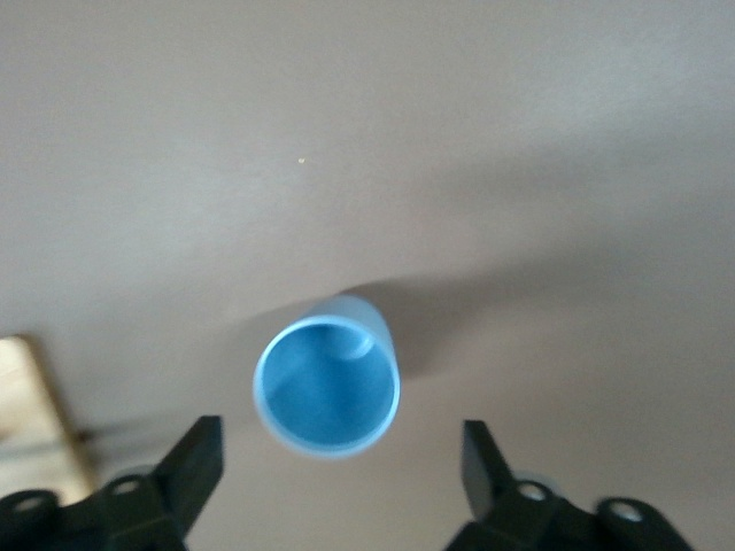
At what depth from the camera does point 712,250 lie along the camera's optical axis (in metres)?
0.316

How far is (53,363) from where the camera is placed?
1.170ft

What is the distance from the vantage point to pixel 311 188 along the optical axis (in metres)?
0.320

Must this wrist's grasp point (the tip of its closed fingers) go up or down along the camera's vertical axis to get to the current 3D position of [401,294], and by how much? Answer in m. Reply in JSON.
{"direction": "up", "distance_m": 0.052}

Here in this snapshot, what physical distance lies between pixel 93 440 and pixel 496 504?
38.1cm

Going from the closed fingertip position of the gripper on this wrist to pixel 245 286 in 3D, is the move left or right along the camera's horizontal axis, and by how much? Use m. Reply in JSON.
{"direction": "left", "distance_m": 0.085}

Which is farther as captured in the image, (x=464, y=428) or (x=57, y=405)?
(x=57, y=405)

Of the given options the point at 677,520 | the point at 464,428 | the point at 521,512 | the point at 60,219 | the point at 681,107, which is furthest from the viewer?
the point at 677,520

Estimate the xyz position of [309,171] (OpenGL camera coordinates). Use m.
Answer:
(-0.044, 0.078, -0.317)

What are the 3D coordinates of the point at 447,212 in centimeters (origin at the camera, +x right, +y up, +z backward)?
(5.5, 4.8, -31.9)

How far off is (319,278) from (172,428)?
179 millimetres

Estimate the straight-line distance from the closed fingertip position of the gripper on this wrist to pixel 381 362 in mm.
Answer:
159

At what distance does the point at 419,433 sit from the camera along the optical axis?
1.166ft

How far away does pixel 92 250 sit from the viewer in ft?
1.102

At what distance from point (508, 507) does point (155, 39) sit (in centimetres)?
34.7

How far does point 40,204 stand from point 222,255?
14.1 cm

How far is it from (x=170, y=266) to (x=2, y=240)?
131 millimetres

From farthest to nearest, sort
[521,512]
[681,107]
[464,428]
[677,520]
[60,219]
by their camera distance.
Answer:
[677,520], [60,219], [681,107], [464,428], [521,512]

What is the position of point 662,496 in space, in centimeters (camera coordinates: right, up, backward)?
(23.6, -17.6, -35.8)

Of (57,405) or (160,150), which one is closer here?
(160,150)

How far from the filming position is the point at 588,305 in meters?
0.329

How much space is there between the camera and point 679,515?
0.361 meters

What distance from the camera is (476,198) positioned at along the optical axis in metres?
0.316

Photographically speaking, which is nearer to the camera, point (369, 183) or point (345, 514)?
point (369, 183)

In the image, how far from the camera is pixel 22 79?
31.2cm

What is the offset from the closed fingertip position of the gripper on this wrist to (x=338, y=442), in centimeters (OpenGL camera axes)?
(-0.8, -2.8, -8.3)

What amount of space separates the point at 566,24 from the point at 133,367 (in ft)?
1.325
